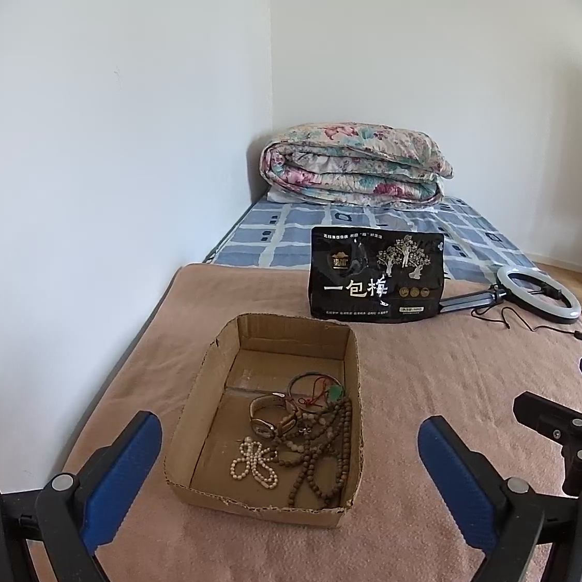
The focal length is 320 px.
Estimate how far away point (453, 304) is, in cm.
54.3
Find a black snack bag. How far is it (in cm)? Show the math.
Position in the image: (367, 274)
Edges: (374, 321), (379, 229)
Span in the image = sqrt((379 - 374)**2 + (321 - 229)**2) = 92 px
Actual span ~ 15.4 cm
Distance from the camera = focal length * actual span / span in the image = 320 * 15.4 / 92 = 53.6 cm
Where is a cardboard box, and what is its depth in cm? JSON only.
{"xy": [258, 351], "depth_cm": 46.1}
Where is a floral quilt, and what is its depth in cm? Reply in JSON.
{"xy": [358, 164], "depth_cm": 105.7}
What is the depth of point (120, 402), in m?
0.38
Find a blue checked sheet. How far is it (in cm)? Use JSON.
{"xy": [272, 237], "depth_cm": 89.0}
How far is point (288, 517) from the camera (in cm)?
23.8
